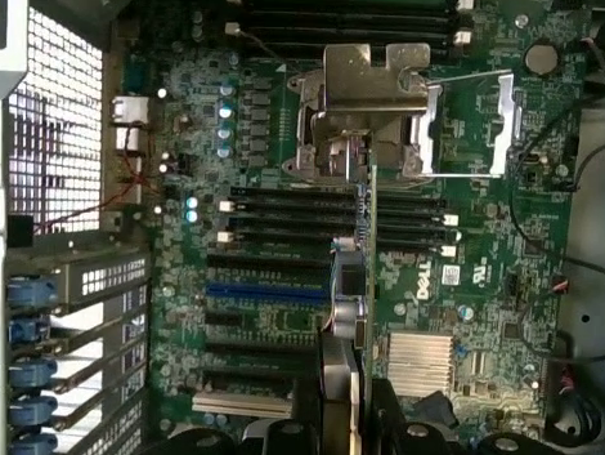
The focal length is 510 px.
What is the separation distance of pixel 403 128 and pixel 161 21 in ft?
0.592

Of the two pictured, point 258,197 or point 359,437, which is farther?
point 258,197

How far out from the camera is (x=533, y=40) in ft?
1.089

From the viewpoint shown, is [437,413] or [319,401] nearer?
[319,401]

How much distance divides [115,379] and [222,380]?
3.02 inches

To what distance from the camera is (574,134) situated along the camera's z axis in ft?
1.086

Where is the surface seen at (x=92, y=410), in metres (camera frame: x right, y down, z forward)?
(-0.121, 0.105, 0.284)

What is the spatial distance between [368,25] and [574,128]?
0.150 meters

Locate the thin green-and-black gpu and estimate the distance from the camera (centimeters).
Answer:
[355, 307], 15.4 centimeters

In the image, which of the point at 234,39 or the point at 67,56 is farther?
the point at 234,39

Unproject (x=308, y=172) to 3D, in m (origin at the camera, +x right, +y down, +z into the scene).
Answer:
(0.004, -0.037, 0.347)

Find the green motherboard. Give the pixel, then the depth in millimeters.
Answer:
(487, 280), 340 millimeters

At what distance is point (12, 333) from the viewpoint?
0.790 ft

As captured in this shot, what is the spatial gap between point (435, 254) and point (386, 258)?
3.3cm

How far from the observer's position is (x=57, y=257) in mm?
261

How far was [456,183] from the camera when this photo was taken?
340 mm

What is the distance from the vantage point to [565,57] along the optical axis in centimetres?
33.1

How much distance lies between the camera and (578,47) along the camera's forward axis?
327 mm

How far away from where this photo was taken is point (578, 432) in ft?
1.107

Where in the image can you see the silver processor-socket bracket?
[363, 88]
